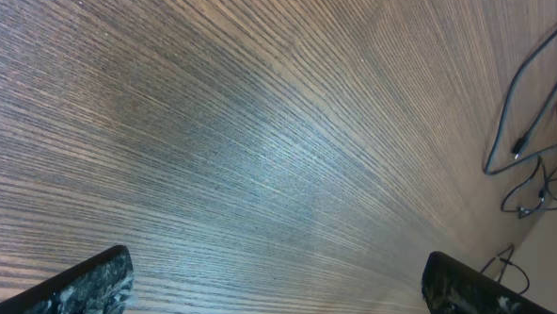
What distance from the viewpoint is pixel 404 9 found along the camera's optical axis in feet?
0.609

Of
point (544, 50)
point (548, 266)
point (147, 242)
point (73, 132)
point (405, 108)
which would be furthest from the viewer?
point (548, 266)

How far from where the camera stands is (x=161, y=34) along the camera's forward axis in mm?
119

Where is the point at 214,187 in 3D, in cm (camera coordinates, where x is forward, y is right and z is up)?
(16.4, -3.4, -1.6)

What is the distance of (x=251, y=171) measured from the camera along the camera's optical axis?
174 mm

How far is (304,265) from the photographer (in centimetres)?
24.7

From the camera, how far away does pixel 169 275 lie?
174mm

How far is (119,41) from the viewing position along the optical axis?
11.3cm

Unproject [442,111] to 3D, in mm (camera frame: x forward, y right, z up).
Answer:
(264, 144, 39)

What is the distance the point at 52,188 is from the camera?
0.121 metres

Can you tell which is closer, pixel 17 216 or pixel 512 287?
pixel 17 216

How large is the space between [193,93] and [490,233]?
626 millimetres

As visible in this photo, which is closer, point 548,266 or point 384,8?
point 384,8

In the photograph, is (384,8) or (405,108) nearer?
(384,8)

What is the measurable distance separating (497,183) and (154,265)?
18.92 inches

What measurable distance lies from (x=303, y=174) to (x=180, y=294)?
105 mm

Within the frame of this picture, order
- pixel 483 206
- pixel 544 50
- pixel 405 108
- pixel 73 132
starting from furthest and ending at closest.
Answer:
pixel 483 206, pixel 544 50, pixel 405 108, pixel 73 132

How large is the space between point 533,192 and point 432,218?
1.357 feet

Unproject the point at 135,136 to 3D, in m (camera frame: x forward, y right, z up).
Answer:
(0.130, -0.061, 0.009)

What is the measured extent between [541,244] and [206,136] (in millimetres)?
982

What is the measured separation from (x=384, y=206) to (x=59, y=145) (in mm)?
249

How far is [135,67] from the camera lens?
4.69 inches

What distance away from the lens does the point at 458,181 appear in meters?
0.355
